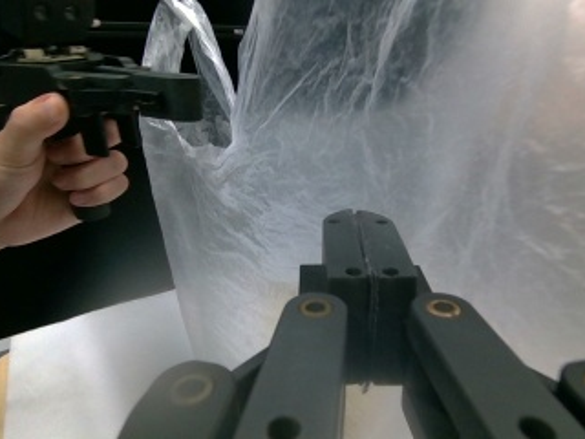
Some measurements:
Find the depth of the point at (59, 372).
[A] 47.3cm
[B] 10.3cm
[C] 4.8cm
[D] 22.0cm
A
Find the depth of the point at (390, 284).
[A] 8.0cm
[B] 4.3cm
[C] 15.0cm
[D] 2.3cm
A
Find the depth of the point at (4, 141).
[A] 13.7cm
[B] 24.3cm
B
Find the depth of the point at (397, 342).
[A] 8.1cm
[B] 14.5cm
A
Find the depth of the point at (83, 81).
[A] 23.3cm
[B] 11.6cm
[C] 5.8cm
A
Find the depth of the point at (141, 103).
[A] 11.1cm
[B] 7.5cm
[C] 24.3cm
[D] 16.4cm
C
